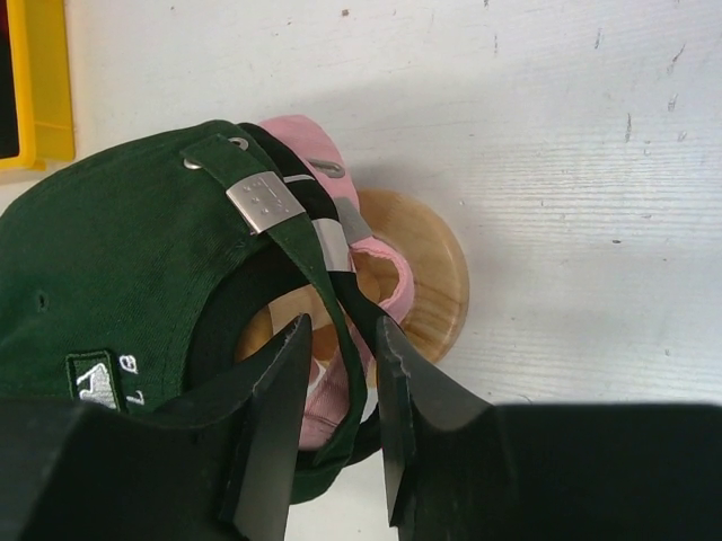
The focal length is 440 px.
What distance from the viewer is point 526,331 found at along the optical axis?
0.31 metres

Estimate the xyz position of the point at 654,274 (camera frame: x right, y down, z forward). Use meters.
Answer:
(0.180, -0.002, 0.268)

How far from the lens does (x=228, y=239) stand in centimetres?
14.1

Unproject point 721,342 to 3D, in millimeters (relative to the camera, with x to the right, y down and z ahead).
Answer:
(211, 38, 255)

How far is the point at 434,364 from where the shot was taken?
0.33 meters

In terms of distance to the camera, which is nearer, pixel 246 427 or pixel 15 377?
pixel 246 427

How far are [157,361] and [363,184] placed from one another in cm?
25.2

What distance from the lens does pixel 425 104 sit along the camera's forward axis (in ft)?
1.07

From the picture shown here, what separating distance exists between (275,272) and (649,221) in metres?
0.24

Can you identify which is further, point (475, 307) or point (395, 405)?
point (475, 307)

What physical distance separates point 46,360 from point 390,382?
116 millimetres

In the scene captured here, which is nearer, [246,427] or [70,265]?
[246,427]

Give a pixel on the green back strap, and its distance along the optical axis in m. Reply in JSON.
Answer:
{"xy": [293, 224], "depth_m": 0.143}

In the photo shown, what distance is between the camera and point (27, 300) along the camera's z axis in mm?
141

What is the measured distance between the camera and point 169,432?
0.141 feet

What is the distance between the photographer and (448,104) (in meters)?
0.32

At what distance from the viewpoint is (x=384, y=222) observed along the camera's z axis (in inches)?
13.05

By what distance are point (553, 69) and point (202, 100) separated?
0.32 meters
